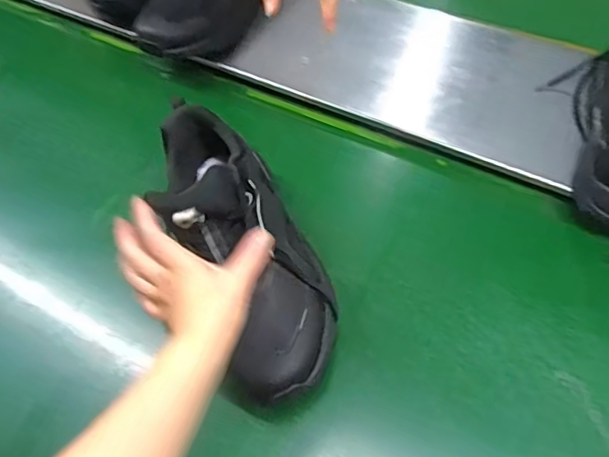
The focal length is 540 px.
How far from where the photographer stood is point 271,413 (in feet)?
1.70

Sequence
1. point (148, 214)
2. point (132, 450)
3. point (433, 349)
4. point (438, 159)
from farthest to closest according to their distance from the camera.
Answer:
point (438, 159)
point (433, 349)
point (148, 214)
point (132, 450)

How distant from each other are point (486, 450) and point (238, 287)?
281 millimetres

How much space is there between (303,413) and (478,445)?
0.541ft

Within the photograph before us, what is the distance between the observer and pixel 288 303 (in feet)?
1.65

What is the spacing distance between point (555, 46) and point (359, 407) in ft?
2.18

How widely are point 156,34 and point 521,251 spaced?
21.77 inches

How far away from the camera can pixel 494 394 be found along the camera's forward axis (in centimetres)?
52.2

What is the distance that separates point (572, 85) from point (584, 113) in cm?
4.5

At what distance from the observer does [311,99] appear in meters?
0.82

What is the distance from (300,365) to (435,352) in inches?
5.91

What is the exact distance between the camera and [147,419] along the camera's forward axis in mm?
335

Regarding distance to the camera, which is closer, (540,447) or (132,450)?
(132,450)

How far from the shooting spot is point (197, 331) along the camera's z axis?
37.6 centimetres

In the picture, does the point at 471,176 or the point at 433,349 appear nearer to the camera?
the point at 433,349

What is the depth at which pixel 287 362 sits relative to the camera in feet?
1.59

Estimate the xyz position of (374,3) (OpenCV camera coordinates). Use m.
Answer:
(0.114, -0.367, 0.882)

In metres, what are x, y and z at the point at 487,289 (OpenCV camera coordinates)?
(0.207, 0.069, 0.610)

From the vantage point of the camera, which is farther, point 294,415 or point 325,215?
point 325,215

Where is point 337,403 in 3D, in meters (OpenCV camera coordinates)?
(0.032, 0.170, 0.526)

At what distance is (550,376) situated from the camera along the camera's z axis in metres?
0.53

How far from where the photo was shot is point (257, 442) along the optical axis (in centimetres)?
50.9

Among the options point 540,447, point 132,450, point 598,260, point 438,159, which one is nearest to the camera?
point 132,450
